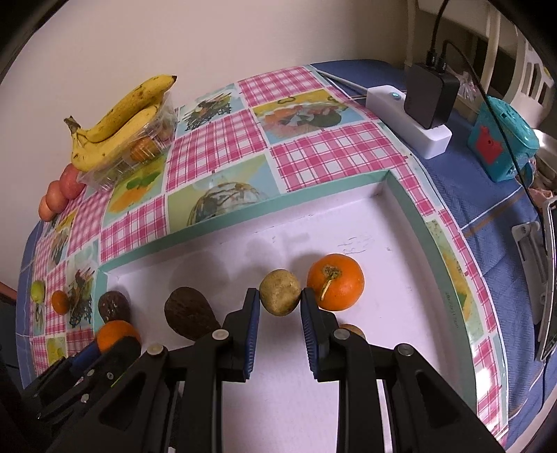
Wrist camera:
- how about the spot at (x=334, y=299), is it farther than 0.06 m from the camera
a. Yes
b. No
- a
- how about the spot at (x=286, y=350), is it farther than 0.07 m from the camera
a. No
b. Yes
- b
- how about the spot at (x=183, y=356), is it farther than 0.03 m from the camera
a. No
b. Yes
- b
- how about the spot at (x=192, y=202), is it farther than 0.1 m from the camera
a. Yes
b. No
- a
- how about the spot at (x=131, y=168), is it farther than 0.1 m from the camera
a. No
b. Yes
- b
- how about the spot at (x=228, y=208), is it farther than 0.47 m from the camera
a. No
b. Yes
- a
- what depth is the spot at (x=270, y=223) at
a. 0.173 m
b. 0.371 m
- a
- What's the straight distance from the spot at (x=228, y=208) over to the spot at (x=270, y=223)?
a. 0.047 m
b. 0.026 m
c. 0.015 m
- a
